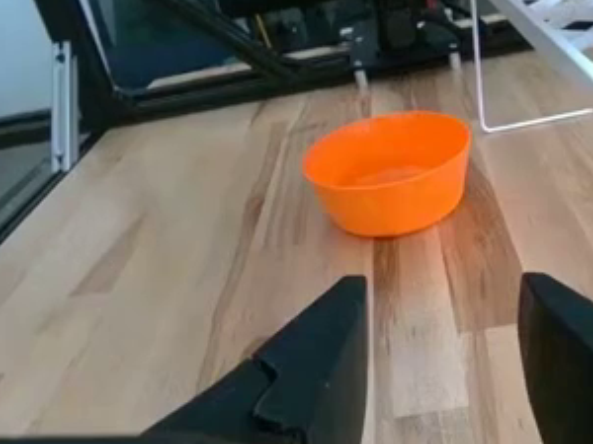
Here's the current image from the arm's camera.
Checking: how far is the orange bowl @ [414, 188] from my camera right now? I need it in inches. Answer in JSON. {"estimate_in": 16.0}
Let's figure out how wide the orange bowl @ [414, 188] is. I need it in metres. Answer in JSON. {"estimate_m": 0.101}
